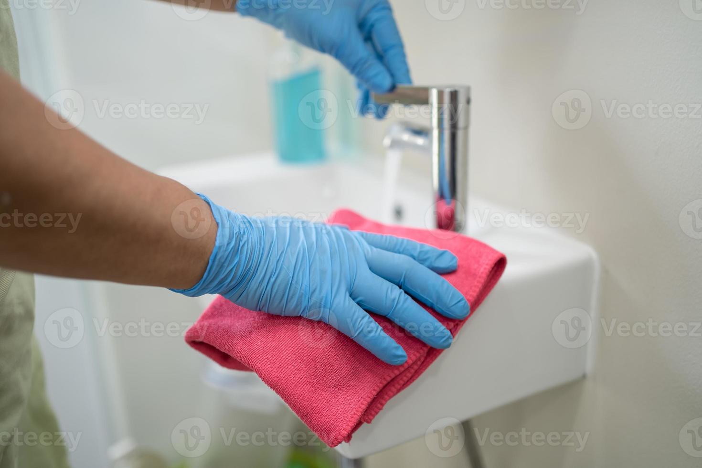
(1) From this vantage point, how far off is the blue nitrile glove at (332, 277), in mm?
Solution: 588
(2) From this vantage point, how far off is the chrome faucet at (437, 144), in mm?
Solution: 687
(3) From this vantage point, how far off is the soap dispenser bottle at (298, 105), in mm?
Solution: 1020
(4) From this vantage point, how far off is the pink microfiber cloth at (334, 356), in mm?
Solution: 580
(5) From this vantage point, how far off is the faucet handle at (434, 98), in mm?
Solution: 666
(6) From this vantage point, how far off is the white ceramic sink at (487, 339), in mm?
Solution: 640
